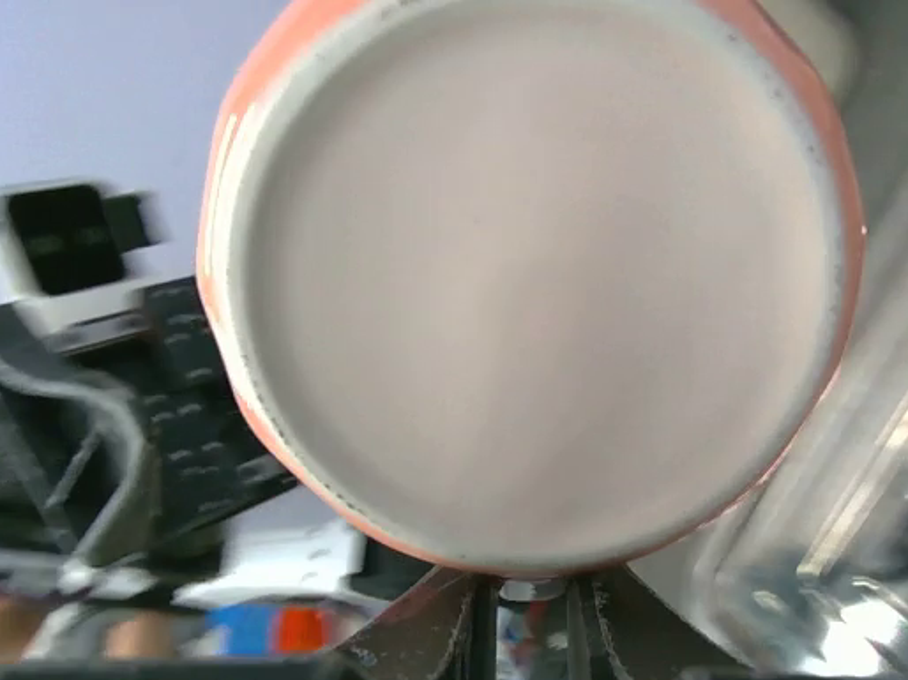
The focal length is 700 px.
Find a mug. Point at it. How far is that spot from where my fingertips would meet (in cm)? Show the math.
Where the fingertips would meet: at (540, 524), depth ≈ 14.9 cm
Mug: at (529, 248), depth ≈ 7.4 cm
Forward = object depth - fingertip depth = 7.4 - 14.9 = -7.5 cm
Right of the fingertips ≈ 0.1 cm
Down from the fingertips ≈ -4.0 cm
Straight-line distance = sqrt(forward^2 + right^2 + down^2) = sqrt((-7.5)^2 + 0.1^2 + (-4.0)^2) = 8.5 cm
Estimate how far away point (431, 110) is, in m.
0.07
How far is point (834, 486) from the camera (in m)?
0.36
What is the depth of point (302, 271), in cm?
7.7
